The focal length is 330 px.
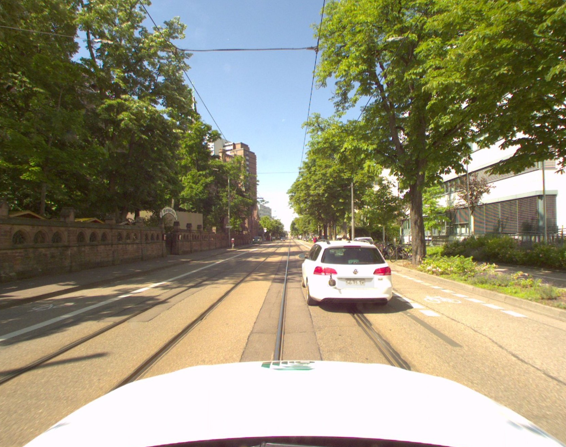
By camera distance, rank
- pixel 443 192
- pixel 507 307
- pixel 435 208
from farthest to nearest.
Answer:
pixel 443 192 → pixel 435 208 → pixel 507 307

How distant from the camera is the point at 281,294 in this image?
8.76m

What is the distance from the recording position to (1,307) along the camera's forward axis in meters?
8.07

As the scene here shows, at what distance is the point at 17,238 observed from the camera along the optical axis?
11.9 meters

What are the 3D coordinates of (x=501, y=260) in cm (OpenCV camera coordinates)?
(1081, 183, 1619)

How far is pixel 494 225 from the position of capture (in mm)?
26920

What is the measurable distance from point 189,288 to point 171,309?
2.95 meters

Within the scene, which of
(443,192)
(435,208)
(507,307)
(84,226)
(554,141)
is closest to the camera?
(507,307)

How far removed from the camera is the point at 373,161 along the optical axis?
54.6 feet

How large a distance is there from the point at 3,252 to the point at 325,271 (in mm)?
11342

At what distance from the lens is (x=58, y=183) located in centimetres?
2060

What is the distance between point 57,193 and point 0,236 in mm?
9303

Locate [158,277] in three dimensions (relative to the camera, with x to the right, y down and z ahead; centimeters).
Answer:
(-534, 231, 1396)

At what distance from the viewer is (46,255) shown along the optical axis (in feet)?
43.1

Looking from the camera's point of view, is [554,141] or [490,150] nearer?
[554,141]

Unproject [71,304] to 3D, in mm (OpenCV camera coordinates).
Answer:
(-5414, 2053, 8341)

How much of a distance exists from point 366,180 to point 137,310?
1143 inches

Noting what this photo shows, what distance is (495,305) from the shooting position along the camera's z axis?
23.8 feet

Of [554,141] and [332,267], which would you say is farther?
[554,141]

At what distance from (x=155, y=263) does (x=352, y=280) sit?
17.4 m

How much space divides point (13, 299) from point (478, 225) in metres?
32.1

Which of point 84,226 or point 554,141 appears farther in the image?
point 84,226

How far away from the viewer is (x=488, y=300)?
314 inches
